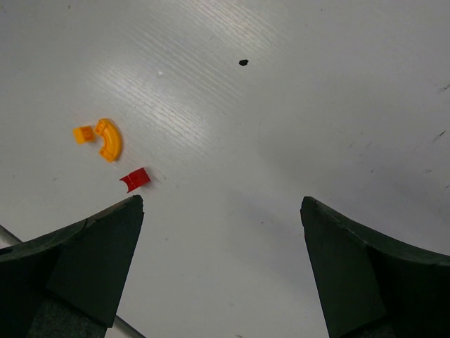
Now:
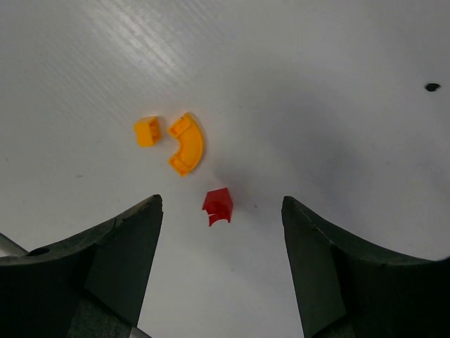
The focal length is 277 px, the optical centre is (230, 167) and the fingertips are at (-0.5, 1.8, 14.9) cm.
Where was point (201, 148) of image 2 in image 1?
[117, 140]
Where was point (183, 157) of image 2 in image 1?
[108, 148]
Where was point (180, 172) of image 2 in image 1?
[107, 160]
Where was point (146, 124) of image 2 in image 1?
[78, 128]
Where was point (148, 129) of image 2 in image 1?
[81, 132]
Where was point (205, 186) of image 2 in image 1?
[128, 167]
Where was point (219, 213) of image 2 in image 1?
[136, 183]
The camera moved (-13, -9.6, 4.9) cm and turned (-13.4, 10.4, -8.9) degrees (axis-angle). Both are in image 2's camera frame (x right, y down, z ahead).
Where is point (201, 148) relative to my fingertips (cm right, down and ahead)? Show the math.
Match in image 1: (117, 140)
Lens distortion: small
Corrected for the turn = (117, 140) rotated by (13.4, -10.4, 8.9) degrees = (55, 40)
Parallax in x = 55 − 201 = -146 px
Pixels from centre = 55 − 230 = -175 px
Depth = (focal length × move right − pixels from centre × move ahead) ÷ parallax = (277 × (-13) − (-175) × 4.9) ÷ (-146) = (-3601 − (-857.5)) ÷ (-146) = -2743.5 ÷ (-146) = 18.8 cm
Right of the camera = (x − centre x) × depth ÷ focal length = (201 − 230) × 18.8 ÷ 277 = -2.0 cm
Down from the camera = (y − centre y) × depth ÷ focal length = (148 − 167) × 18.8 ÷ 277 = -1.3 cm
Offset = (right, down, depth) − fingertips = (-2.0, -1.3, 18.8) − (-0.5, 1.8, 14.9) = (-1.5, -3.1, 3.9) cm
Would closing now pinch that exact spot? no
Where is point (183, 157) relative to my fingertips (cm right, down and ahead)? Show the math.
Match in image 1: (108, 148)
Lens distortion: small
Corrected for the turn = (108, 148) rotated by (13.4, -10.4, 8.9) degrees = (43, 48)
Parallax in x = 43 − 183 = -140 px
Pixels from centre = 43 − 230 = -187 px
Depth = (focal length × move right − pixels from centre × move ahead) ÷ parallax = (277 × (-13) − (-187) × 4.9) ÷ (-140) = (-3601 − (-916.3)) ÷ (-140) = -2684.7 ÷ (-140) = 19.2 cm
Right of the camera = (x − centre x) × depth ÷ focal length = (183 − 230) × 19.2 ÷ 277 = -3.3 cm
Down from the camera = (y − centre y) × depth ÷ focal length = (157 − 167) × 19.2 ÷ 277 = -0.7 cm
Offset = (right, down, depth) − fingertips = (-3.3, -0.7, 19.2) − (-0.5, 1.8, 14.9) = (-2.8, -2.5, 4.3) cm
Would closing now pinch that exact spot? no
